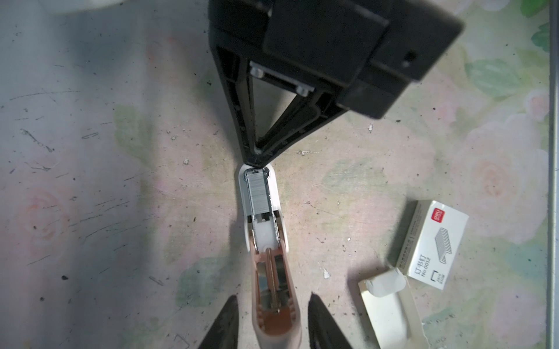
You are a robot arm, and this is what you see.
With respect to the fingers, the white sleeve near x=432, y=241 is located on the right.
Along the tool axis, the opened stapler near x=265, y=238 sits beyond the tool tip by 5 centimetres.
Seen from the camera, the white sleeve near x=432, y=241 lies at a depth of 14 centimetres.
